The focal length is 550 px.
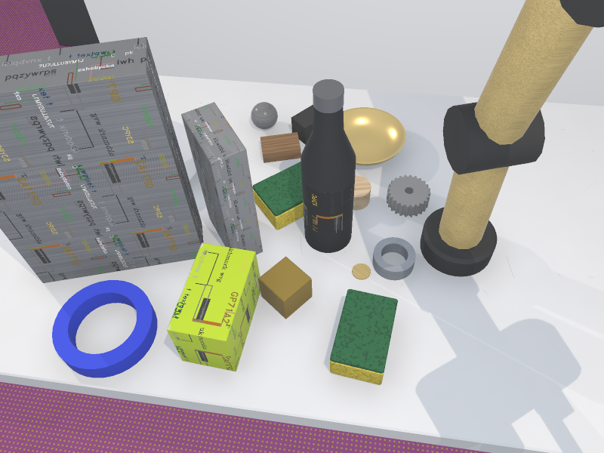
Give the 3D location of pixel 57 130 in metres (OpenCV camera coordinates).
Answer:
(-0.222, -0.087, 0.502)

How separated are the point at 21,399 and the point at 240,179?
1.253 metres

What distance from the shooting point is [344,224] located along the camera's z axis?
655 millimetres

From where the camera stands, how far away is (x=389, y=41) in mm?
1006

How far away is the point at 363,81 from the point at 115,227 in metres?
0.638

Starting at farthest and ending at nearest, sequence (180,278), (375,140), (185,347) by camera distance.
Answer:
(375,140), (180,278), (185,347)

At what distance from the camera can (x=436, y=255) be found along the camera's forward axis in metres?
0.648

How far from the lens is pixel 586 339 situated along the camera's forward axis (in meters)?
0.608

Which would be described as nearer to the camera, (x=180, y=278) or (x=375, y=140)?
(x=180, y=278)

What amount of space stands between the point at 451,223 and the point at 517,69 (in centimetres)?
22.9

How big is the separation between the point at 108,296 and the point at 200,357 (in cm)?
14.3

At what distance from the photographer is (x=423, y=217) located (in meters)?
0.719

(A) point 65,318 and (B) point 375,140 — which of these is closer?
(A) point 65,318

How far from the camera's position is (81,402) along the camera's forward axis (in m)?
1.476

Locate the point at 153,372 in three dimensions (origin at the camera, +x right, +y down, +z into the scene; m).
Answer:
(-0.162, 0.160, 0.603)

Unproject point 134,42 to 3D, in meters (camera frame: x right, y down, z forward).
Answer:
(-0.151, -0.166, 0.498)

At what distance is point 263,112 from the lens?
80.0 centimetres

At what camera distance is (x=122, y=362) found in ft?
1.941

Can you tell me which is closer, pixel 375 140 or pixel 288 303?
pixel 288 303

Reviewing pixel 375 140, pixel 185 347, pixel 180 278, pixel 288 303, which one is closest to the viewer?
pixel 185 347

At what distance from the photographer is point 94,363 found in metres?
0.586

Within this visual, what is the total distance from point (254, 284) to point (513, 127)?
0.315 metres

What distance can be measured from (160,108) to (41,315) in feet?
1.010
